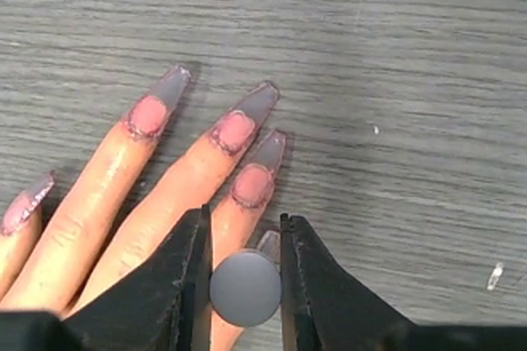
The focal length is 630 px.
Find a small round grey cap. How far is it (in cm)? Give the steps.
Pixel: (247, 281)
Edges: (245, 250), (245, 326)
Span in the image = 326 - 250 = 76 px
Physical span: about 1.4 cm
Depth = focal length * physical span / span in the image = 630 * 1.4 / 76 = 11.6 cm
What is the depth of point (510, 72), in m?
0.169
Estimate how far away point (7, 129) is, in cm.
21.0
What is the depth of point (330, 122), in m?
0.183
